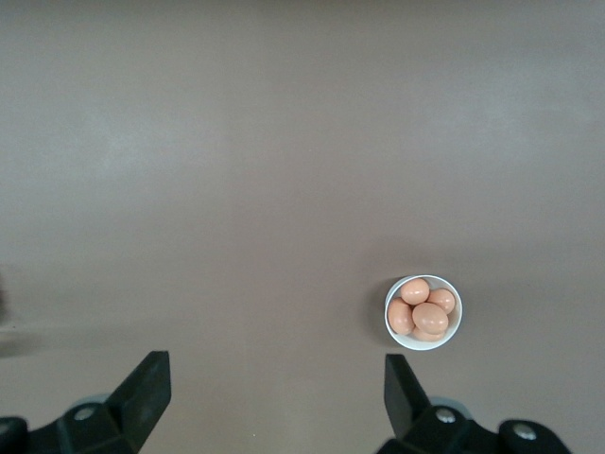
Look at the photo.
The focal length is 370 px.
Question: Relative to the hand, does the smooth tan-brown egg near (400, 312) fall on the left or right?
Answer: right

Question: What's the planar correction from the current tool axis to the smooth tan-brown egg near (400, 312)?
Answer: right: 6.2 in and down: 4.4 in

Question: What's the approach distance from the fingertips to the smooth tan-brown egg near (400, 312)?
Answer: 14.8 in

